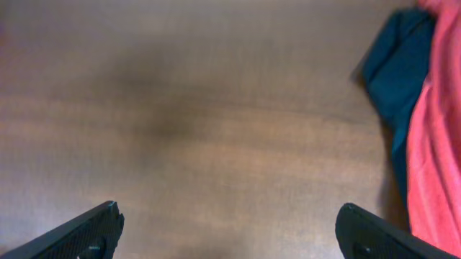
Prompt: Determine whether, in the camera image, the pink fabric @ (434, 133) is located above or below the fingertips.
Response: Above.

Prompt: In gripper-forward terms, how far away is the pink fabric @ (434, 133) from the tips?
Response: 9 inches.

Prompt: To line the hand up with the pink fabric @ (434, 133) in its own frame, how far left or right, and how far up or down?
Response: Right 11 inches and down 3 inches.

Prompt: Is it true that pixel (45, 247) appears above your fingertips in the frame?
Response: No.

